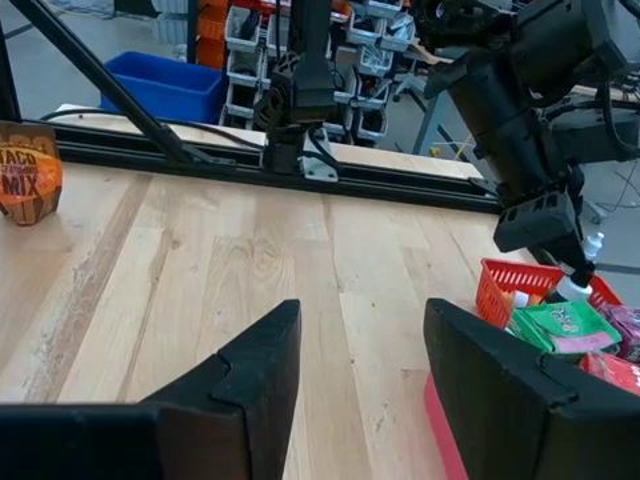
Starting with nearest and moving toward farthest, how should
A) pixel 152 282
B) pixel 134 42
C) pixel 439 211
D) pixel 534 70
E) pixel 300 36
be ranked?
pixel 534 70 → pixel 152 282 → pixel 300 36 → pixel 439 211 → pixel 134 42

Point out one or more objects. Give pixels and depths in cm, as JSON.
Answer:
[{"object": "taco mix packet", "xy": [18, 174], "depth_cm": 42.7}]

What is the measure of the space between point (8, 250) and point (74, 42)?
0.24 metres

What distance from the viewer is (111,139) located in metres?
0.61

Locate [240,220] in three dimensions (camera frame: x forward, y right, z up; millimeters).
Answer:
(541, -99, 24)

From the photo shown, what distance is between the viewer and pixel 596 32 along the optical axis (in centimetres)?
27.7

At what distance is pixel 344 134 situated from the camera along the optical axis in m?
2.23

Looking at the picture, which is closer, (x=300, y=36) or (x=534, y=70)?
(x=534, y=70)

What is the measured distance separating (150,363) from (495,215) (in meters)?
0.56

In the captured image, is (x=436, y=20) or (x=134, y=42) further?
(x=134, y=42)

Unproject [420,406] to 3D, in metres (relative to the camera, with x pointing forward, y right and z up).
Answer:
(0.375, 0.087, -0.144)

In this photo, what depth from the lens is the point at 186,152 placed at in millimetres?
588

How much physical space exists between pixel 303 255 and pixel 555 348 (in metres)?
0.29

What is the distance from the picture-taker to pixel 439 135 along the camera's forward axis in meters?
3.36

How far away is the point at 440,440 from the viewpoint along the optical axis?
1.132ft

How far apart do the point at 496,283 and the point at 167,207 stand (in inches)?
15.77

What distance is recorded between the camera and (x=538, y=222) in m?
0.31

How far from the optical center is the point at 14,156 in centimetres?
41.6
